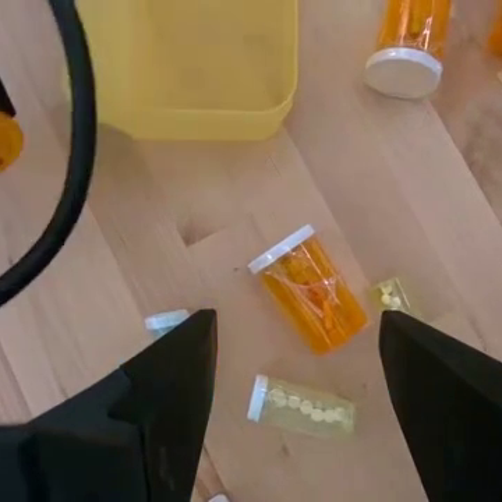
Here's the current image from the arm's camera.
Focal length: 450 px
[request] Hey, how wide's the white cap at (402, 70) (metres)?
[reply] 0.045
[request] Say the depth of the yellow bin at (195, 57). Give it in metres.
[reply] 0.307
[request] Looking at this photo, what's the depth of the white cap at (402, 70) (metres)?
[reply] 0.270
